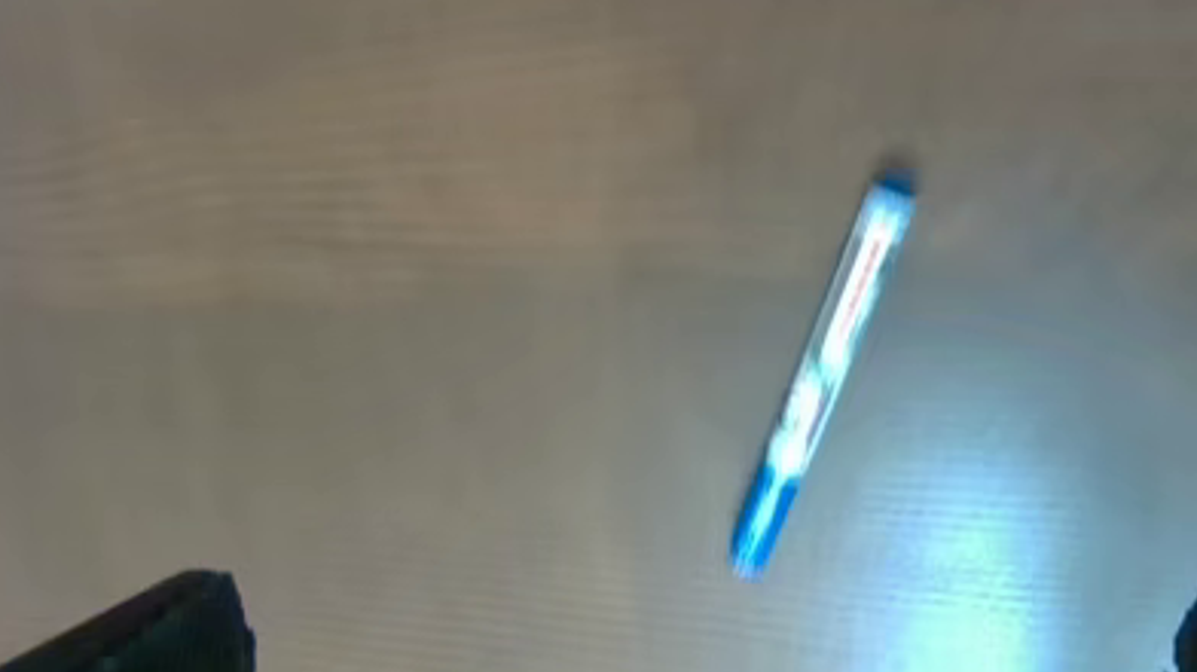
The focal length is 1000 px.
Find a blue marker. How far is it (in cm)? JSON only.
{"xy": [877, 236], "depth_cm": 31.9}
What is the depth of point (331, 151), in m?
0.394
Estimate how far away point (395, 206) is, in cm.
38.7
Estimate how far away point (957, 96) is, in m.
0.313
